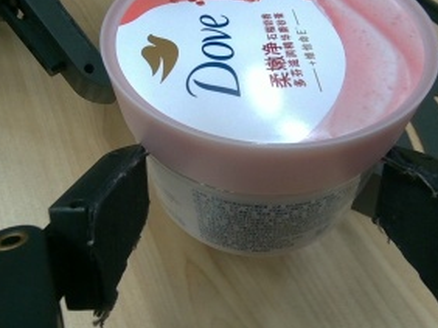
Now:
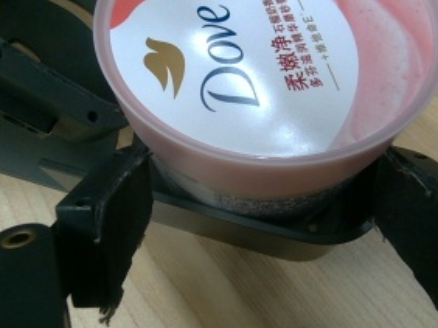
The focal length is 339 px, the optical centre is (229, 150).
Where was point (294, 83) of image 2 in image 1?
moved
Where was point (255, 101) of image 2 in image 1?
moved
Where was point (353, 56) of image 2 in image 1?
moved
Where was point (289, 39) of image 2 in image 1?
moved
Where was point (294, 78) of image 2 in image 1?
moved
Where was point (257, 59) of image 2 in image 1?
moved
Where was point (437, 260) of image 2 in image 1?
on the gripper
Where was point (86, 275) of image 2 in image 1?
on the gripper
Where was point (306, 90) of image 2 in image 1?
moved
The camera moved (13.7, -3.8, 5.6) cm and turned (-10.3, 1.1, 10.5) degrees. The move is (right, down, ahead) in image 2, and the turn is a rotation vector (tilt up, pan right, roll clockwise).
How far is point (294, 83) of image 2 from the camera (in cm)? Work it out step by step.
Match in image 1: it moved, so can't triangulate
Depth ≈ 7.2 cm
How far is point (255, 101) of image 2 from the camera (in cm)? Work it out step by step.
Match in image 1: it moved, so can't triangulate
Depth ≈ 7.0 cm
